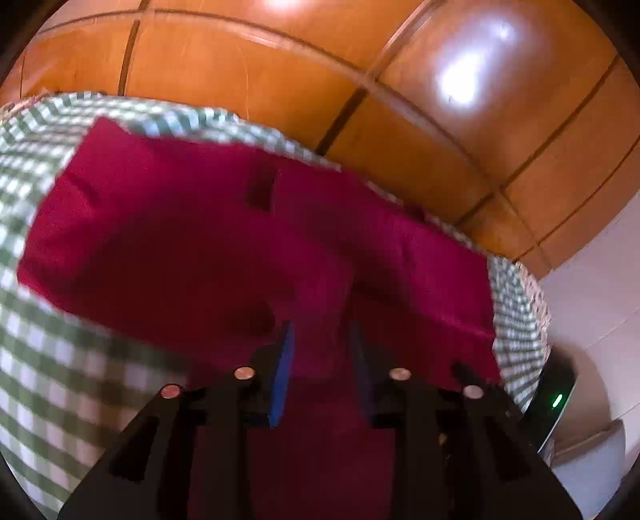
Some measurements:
**How far from the camera would you say pixel [271, 361] is?
Options: 3.8 cm | 8.2 cm | 38.8 cm | 17.9 cm**
8.2 cm

**Pixel [468, 129] to pixel [503, 241], how far?
Options: 158.9 cm | 65.8 cm | 102.3 cm | 42.4 cm**
42.4 cm

**Pixel [386, 361] — depth?
Options: 4.0 cm | 17.0 cm | 8.3 cm | 2.0 cm**
8.3 cm

**distance from camera to pixel [204, 363]?
Options: 12.7 cm | 5.8 cm | 27.7 cm**
12.7 cm

**Where along the depth axis is pixel [315, 131], counting from the camera?
Options: 37.0 cm | 58.9 cm**
37.0 cm

**Depth reading at pixel [221, 66]?
Options: 8.9 cm | 15.3 cm | 26.1 cm | 44.5 cm**
26.1 cm

**Check if pixel [503, 241] is closer to camera than pixel [468, 129].
Options: No | Yes**
No

**What's the spatial distance between pixel [204, 363] and pixel [386, 361]?
Options: 19.9 cm | 10.5 cm | 37.7 cm**
10.5 cm

